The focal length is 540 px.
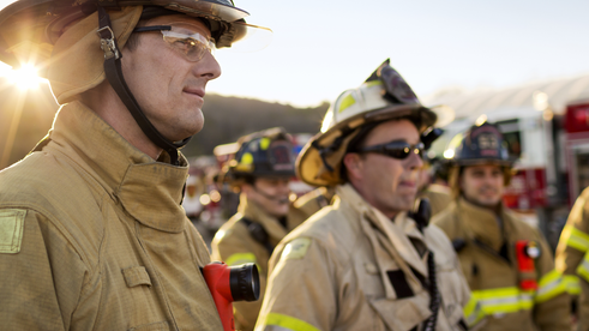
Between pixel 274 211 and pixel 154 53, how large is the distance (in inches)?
170

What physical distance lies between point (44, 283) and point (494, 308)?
3.88 meters

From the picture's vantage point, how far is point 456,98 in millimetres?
22633

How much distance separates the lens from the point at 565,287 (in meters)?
4.71

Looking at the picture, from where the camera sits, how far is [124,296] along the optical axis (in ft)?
4.47

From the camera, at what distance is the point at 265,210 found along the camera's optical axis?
19.5ft

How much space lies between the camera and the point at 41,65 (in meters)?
1.87

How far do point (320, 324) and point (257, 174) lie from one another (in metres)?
3.54

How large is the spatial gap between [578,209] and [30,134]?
616 cm

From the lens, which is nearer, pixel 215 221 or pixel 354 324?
pixel 354 324

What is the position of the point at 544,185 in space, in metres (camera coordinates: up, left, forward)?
(-0.49, -6.36, 14.18)

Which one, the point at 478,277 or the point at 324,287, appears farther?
the point at 478,277

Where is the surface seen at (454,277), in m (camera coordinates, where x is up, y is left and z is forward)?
(-0.63, -0.90, 3.16)

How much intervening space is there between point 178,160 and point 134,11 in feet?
1.70

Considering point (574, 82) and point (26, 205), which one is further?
point (574, 82)

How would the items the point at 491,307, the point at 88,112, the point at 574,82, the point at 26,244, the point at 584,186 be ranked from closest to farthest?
the point at 26,244 < the point at 88,112 < the point at 491,307 < the point at 584,186 < the point at 574,82

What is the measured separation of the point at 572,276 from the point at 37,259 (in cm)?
602

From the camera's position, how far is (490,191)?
5001mm

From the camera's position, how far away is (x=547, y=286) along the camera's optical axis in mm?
4595

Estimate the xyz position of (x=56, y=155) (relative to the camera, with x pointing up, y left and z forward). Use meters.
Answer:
(0.03, 0.70, 1.56)

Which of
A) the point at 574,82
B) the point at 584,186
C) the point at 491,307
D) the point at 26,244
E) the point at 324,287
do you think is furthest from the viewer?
the point at 574,82

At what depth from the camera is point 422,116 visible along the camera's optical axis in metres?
3.54

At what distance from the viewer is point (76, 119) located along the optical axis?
159 cm
